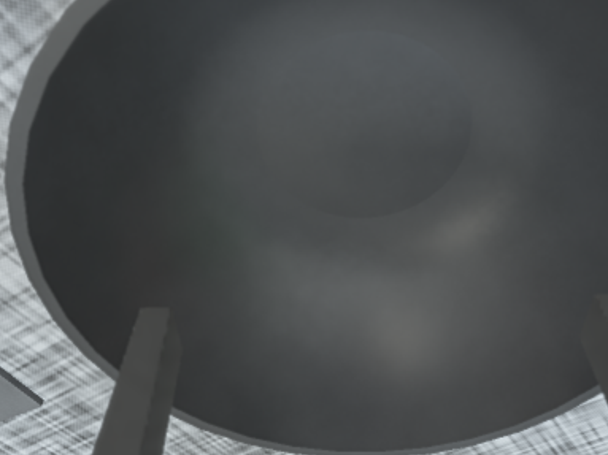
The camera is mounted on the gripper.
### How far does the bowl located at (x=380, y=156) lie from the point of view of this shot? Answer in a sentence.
The z-distance from the camera to the bowl located at (x=380, y=156) is 16.1 cm.

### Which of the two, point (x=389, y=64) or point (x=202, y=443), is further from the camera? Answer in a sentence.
Of the two, point (x=389, y=64) and point (x=202, y=443), the farther is point (x=202, y=443).

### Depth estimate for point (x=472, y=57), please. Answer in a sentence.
From where the picture was taken, point (x=472, y=57) is about 14.3 cm away.

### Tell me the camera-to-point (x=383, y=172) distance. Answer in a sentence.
Relative to the camera, point (x=383, y=172) sits at a depth of 16.4 cm.

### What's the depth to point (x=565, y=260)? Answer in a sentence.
Point (x=565, y=260) appears at a camera distance of 15.4 cm.

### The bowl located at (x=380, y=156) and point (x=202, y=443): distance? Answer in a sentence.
Measured point to point, the bowl located at (x=380, y=156) and point (x=202, y=443) are 14.5 cm apart.

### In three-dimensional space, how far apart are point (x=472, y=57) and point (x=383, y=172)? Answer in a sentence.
distance from point (x=472, y=57) to point (x=383, y=172) is roughly 3.6 cm

